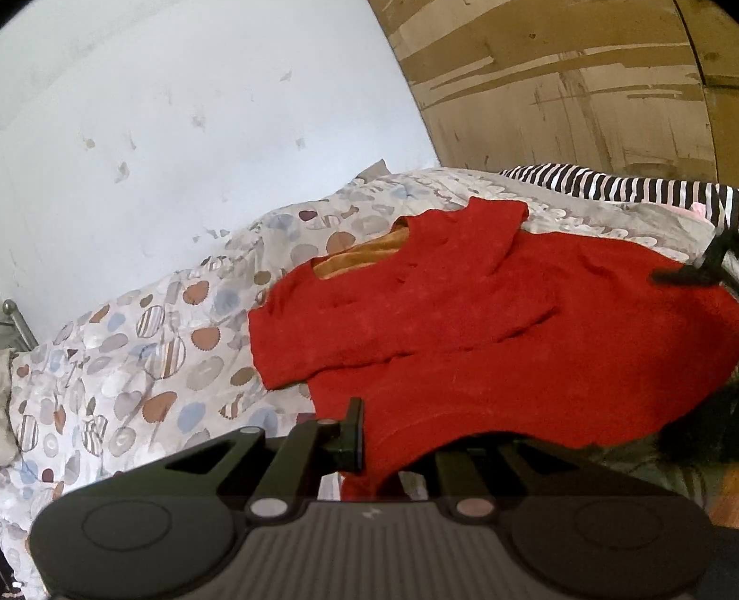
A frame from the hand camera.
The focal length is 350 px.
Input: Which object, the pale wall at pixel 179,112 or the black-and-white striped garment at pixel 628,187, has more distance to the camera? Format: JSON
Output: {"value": "pale wall"}
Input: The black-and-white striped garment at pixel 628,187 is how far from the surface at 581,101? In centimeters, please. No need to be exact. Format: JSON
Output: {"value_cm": 43}
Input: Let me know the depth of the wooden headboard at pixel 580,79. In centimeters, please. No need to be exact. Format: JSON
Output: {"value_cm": 73}
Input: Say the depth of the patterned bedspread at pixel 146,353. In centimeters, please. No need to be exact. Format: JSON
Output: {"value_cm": 53}
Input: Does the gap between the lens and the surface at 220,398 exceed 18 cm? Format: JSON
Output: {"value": true}
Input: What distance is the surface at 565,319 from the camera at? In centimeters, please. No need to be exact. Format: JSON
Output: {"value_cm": 28}
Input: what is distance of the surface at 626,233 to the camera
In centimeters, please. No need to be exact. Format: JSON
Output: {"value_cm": 36}
